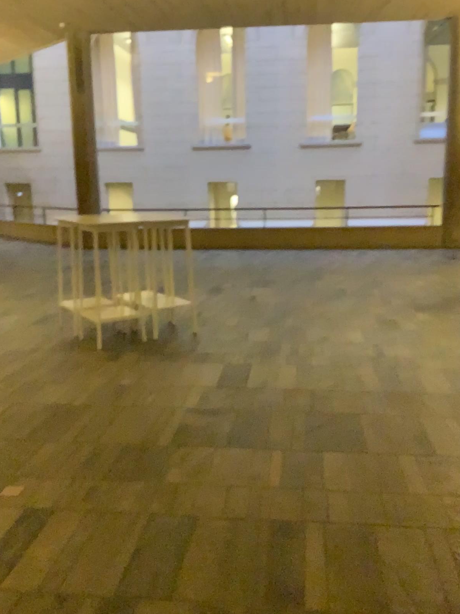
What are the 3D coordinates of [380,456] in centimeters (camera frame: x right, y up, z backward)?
(84, -84, -347)

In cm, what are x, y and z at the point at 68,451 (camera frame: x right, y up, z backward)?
(-93, -83, -359)

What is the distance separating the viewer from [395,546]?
2.64 metres

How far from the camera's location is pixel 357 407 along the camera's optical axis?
13.7 ft

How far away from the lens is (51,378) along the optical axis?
4.74m

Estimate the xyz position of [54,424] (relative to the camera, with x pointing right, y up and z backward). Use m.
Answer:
(-1.12, -0.75, -3.97)

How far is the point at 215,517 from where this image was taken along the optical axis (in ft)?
9.46

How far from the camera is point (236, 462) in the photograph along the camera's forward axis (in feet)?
11.3

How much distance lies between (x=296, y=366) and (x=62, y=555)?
105 inches

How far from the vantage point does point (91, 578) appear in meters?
2.45

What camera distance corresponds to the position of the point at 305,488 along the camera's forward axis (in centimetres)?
314

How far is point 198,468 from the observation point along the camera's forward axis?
3378mm

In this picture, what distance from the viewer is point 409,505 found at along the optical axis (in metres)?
2.95

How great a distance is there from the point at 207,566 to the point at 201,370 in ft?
7.86

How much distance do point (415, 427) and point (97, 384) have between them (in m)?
2.28
